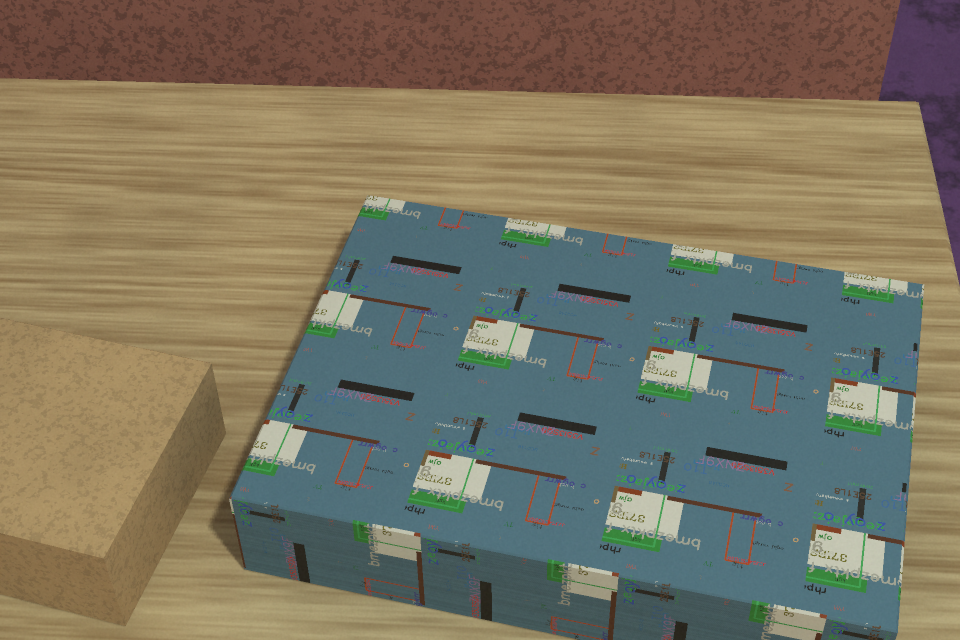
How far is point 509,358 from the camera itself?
20.68 inches

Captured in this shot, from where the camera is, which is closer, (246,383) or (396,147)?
(246,383)

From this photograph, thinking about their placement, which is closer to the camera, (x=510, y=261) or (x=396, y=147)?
(x=510, y=261)

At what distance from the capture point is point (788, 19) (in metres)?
0.791

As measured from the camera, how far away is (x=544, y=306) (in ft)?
1.779

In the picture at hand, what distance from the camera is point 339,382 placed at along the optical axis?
51.9 cm

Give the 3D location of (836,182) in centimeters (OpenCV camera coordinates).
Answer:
(15.0, -5.8, 64.7)

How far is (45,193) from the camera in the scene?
2.129 ft

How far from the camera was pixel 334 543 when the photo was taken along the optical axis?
49.0 centimetres

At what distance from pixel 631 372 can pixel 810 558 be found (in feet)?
0.298

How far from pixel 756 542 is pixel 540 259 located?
0.141 meters

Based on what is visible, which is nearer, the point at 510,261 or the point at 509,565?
the point at 509,565

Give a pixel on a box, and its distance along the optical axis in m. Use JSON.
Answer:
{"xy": [592, 434], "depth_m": 0.501}

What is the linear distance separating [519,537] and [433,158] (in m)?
0.235

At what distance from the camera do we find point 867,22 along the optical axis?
78.9cm

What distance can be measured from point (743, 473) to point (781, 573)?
3.9 centimetres

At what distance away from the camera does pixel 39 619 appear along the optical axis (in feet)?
1.649

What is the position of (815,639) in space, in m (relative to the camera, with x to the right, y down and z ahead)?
(0.101, 0.096, 0.461)
